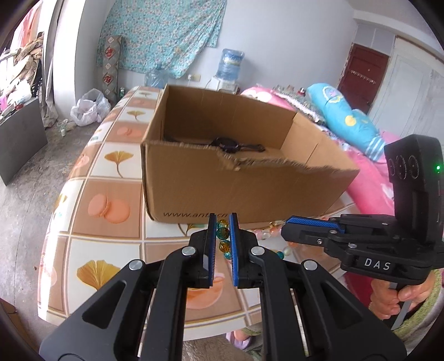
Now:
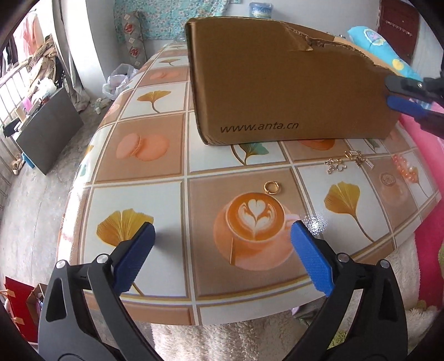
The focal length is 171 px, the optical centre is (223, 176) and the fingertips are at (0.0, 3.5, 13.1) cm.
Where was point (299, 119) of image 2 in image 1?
[229, 211]
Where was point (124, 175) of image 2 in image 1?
[95, 232]
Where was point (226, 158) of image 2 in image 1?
[173, 230]
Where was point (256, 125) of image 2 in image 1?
[191, 214]
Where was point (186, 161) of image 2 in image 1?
[143, 228]
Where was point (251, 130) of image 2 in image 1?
[187, 217]
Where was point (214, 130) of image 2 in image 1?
[159, 214]
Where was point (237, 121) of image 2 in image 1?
[177, 210]
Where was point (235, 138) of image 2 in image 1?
[175, 220]
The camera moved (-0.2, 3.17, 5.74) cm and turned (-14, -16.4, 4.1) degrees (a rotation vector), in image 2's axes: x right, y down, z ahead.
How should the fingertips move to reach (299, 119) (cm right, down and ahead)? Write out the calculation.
Same point in image 1: (229, 211)
Lens distortion: too large to triangulate
Estimated depth ≈ 15.0 cm
Right of the camera ≈ 7.6 cm
Down from the camera ≈ -5.6 cm
From the fingertips = (right, down, depth) - fingertips = (7.6, -5.6, 15.0) - (0.0, 3.5, 13.1) = (7.6, -9.1, 1.9) cm
Would the fingertips close on that exact spot? no
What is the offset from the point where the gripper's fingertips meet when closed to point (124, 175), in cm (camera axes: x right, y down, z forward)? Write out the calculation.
Same point in image 1: (95, 232)
Lens distortion: too large to triangulate
Estimated depth ≈ 14.1 cm
Right of the camera ≈ -9.3 cm
Down from the camera ≈ -0.1 cm
From the fingertips = (right, down, depth) - fingertips = (-9.3, -0.1, 14.1) - (0.0, 3.5, 13.1) = (-9.3, -3.6, 1.0) cm
Would the fingertips close on that exact spot? no
